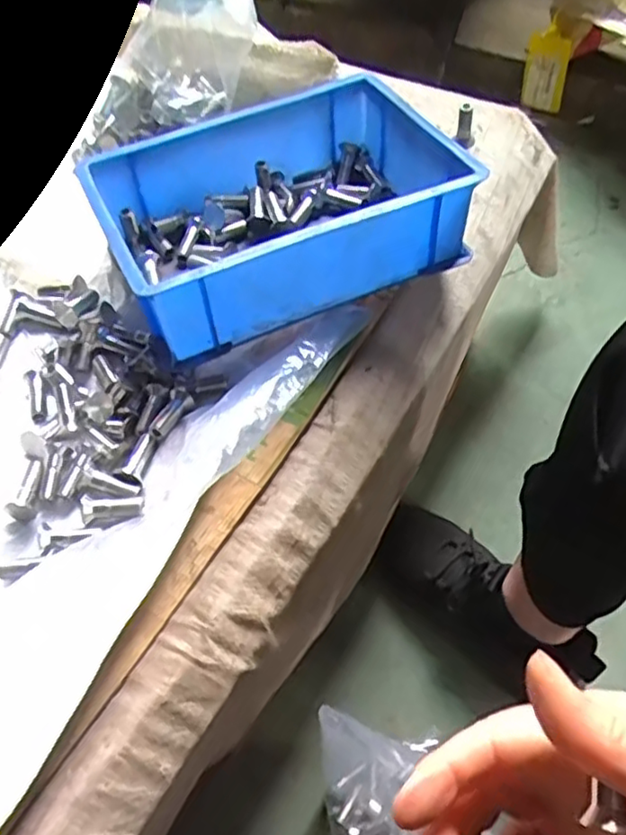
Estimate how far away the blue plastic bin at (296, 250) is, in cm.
46.9
